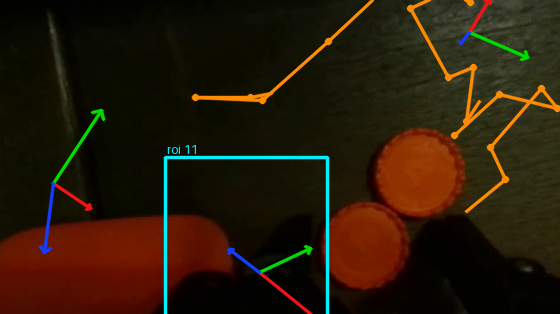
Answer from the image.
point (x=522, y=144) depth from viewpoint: 17cm
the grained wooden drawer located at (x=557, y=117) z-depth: 17cm
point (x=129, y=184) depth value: 17cm
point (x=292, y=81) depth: 17cm
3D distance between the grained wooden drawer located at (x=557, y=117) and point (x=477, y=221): 5cm
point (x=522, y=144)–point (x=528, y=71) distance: 3cm
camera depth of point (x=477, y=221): 17cm
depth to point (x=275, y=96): 17cm
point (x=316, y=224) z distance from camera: 17cm
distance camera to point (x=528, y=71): 17cm
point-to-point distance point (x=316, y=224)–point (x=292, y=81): 5cm
